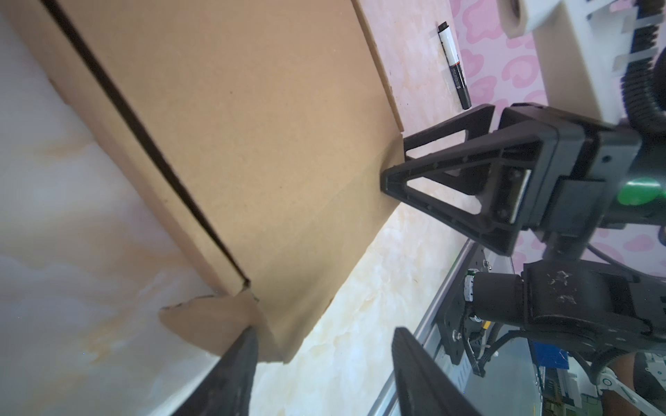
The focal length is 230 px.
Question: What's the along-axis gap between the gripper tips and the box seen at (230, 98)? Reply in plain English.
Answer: The approach depth from the fingertips to the box seen at (230, 98) is about 3.1 cm.

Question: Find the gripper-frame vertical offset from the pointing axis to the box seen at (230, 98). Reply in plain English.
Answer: The TCP, moving up or down in the end effector's frame to center on the box seen at (230, 98), needs to go 8.3 cm up.

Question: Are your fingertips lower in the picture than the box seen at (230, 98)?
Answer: Yes.

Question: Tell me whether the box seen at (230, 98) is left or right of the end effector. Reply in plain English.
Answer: The box seen at (230, 98) is positioned to the gripper's left.

